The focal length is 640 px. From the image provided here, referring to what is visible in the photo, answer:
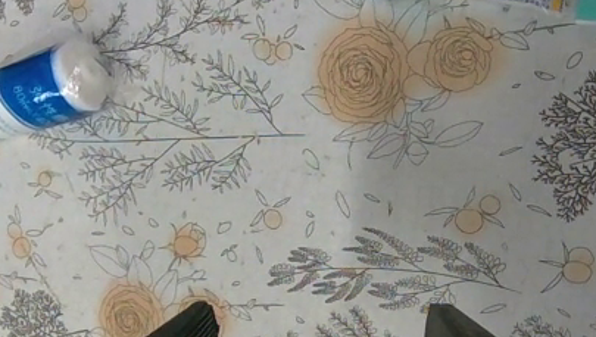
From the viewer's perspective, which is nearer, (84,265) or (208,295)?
(208,295)

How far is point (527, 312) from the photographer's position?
0.841 feet

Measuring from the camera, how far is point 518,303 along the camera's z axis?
0.258m

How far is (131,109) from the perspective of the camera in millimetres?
322

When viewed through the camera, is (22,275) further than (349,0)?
Yes

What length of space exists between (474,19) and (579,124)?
0.059 metres

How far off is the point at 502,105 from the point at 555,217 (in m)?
0.050

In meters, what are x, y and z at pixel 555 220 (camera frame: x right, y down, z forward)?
(0.104, 0.021, 0.252)

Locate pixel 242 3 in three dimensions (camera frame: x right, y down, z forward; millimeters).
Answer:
(-25, -74, 299)

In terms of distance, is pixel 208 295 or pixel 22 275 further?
pixel 22 275

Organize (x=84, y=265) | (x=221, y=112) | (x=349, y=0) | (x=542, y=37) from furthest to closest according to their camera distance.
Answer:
(x=84, y=265)
(x=221, y=112)
(x=349, y=0)
(x=542, y=37)

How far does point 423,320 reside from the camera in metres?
0.273

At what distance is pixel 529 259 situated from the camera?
0.839ft

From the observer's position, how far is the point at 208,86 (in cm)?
30.6

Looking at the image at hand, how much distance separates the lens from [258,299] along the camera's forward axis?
301 mm

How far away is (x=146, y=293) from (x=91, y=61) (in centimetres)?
11.6

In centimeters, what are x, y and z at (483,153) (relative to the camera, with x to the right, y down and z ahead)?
(7.7, -0.6, 26.1)

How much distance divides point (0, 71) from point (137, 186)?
3.24 inches

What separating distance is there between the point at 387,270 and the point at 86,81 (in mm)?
163

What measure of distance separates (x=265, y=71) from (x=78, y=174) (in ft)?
0.382

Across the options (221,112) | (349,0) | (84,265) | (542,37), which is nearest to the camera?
(542,37)

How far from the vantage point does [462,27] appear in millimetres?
263

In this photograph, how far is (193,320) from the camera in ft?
0.430
